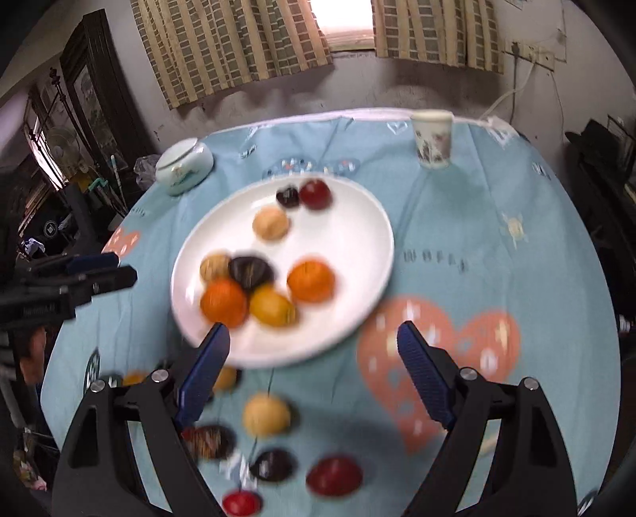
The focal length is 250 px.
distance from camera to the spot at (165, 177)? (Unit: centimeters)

41.4cm

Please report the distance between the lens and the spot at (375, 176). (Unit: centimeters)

33.9cm

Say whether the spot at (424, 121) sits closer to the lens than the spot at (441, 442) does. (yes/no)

no

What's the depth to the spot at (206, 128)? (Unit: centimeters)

111.9cm

